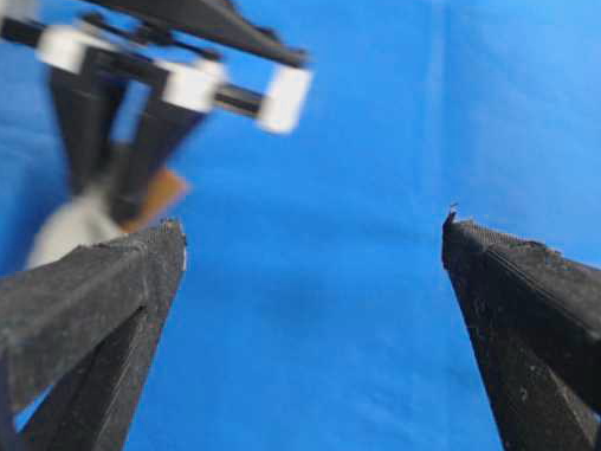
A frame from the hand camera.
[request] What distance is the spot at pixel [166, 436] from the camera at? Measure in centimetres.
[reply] It's 32.6 cm away.
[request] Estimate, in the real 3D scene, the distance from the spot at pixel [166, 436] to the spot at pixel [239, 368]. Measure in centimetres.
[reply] Approximately 4.4 cm.
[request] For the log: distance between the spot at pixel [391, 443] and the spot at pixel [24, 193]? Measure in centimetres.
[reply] 21.3 cm
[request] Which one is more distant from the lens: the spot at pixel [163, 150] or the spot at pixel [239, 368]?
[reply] The farther one is the spot at pixel [239, 368].
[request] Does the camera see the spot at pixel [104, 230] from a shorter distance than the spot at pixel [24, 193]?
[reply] yes
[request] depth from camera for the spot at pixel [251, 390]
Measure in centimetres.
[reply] The spot at pixel [251, 390] sits about 34.2 cm away.
